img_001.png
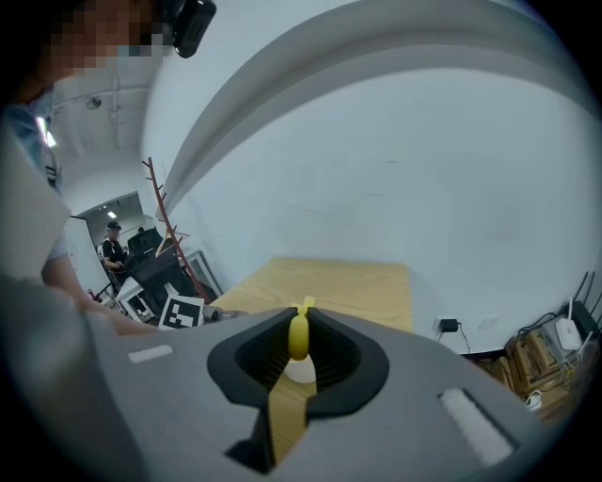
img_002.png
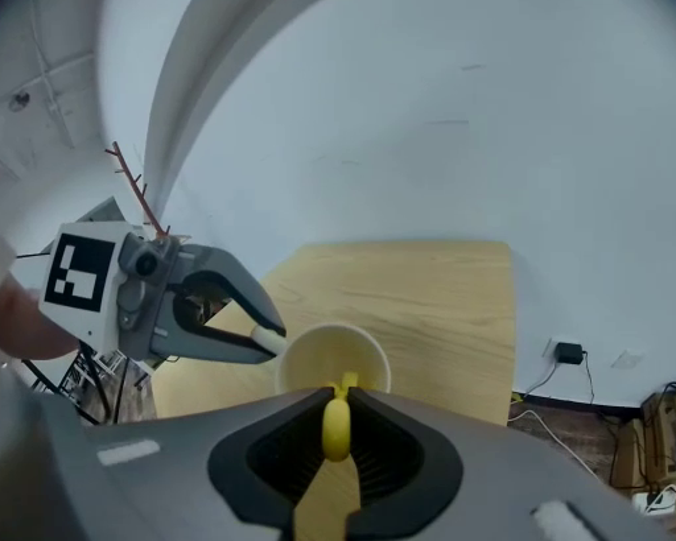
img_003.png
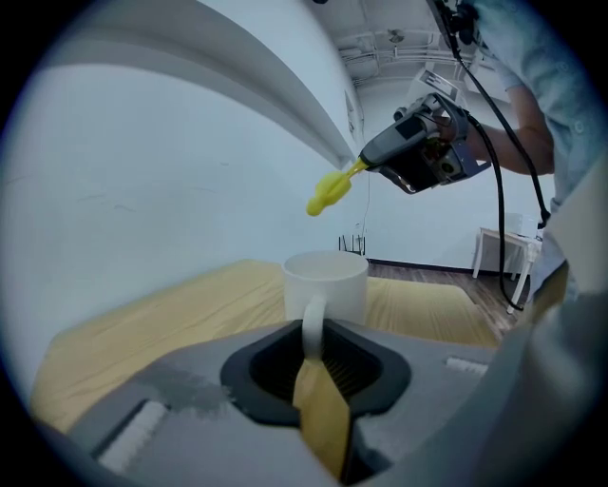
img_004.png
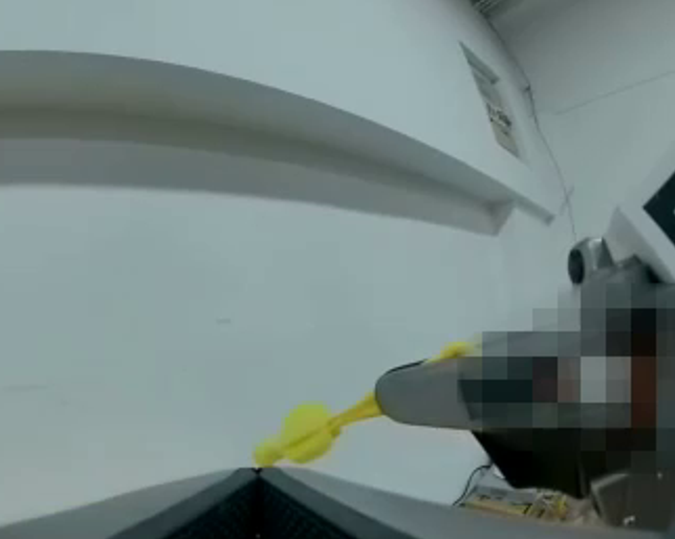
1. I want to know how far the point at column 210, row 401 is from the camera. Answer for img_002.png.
24.1 centimetres
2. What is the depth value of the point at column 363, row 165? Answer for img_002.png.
42.2 centimetres
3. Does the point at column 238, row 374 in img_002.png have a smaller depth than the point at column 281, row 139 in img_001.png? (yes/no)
yes
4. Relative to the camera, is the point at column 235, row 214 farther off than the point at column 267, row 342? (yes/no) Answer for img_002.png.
yes
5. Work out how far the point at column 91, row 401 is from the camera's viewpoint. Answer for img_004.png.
36.6 centimetres
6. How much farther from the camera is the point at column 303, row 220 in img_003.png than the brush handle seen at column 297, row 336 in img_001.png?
75.4 centimetres
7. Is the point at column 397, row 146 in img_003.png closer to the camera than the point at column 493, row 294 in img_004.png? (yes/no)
yes
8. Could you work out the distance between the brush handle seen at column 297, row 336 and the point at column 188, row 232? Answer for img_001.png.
189.1 centimetres
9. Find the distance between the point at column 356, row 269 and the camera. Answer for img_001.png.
46.0 centimetres
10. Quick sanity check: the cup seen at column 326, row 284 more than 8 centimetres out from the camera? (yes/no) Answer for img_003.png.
yes
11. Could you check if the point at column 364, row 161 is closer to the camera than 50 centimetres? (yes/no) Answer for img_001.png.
yes
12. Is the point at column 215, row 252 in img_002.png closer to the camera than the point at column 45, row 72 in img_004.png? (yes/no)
yes
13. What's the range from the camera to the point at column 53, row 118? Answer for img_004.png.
38.4 centimetres
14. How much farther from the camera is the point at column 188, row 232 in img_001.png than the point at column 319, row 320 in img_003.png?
130.6 centimetres
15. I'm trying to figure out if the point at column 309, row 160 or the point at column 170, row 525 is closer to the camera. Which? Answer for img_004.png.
the point at column 170, row 525
